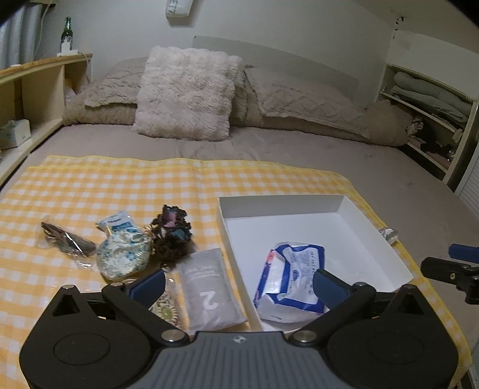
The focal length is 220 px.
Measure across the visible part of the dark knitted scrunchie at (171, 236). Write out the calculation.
Physical span ≈ 9.2 cm
Opposite edges: (163, 207), (177, 262)
Span in pixels = sqrt((177 - 163)^2 + (262 - 207)^2) = 57 px
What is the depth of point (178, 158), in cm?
59.5
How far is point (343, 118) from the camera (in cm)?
100.9
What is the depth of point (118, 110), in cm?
71.2
